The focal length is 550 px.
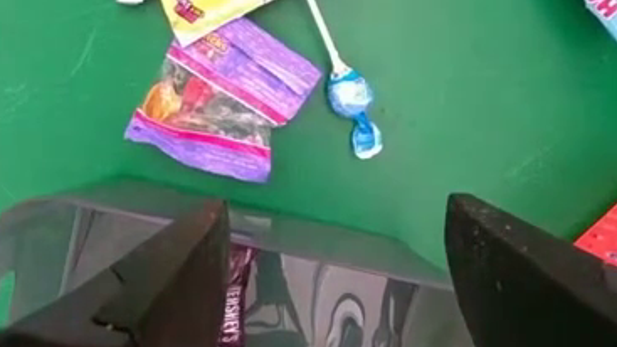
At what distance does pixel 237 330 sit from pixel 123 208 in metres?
0.107

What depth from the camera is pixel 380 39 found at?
0.886 feet

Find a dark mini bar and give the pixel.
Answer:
(236, 315)

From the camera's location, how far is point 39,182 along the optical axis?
267mm

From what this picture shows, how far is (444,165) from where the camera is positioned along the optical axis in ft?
0.931

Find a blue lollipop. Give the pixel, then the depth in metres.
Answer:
(347, 96), 0.257 metres

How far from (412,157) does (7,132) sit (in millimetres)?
202

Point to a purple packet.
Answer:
[217, 90]

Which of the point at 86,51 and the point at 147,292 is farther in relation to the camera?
the point at 86,51

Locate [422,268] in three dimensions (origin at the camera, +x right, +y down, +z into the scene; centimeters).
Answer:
(4.7, 3.9, 23.3)

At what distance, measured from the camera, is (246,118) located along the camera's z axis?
258 mm

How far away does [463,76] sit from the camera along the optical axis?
0.277m

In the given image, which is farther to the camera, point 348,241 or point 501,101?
point 501,101

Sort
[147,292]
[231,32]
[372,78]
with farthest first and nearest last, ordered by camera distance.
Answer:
[372,78] → [231,32] → [147,292]

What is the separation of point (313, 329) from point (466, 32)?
0.169 m

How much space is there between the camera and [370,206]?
0.284 meters

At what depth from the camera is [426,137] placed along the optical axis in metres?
0.280

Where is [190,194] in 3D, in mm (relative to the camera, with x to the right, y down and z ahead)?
(-58, 10, 270)

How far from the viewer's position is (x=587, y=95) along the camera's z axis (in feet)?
0.933

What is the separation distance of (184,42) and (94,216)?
0.097 meters
